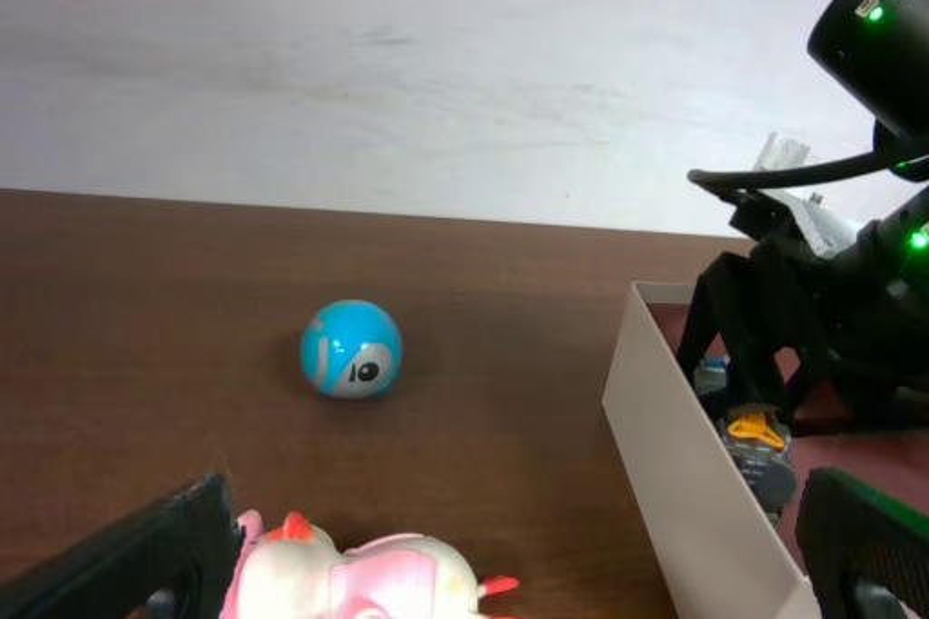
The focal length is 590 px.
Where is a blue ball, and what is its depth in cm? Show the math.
Pixel: (351, 340)
Edges: (300, 349), (400, 349)
Apparent size = 400 - 300 = 100 px
True size ≈ 5.7 cm
Distance from the camera = focal length · true size / apparent size = 590 · 5.7 / 100 = 33.6 cm
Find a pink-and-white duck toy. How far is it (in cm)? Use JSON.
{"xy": [400, 579], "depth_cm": 21.0}
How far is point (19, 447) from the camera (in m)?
0.300
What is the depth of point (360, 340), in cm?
33.4
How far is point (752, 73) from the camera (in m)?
0.581
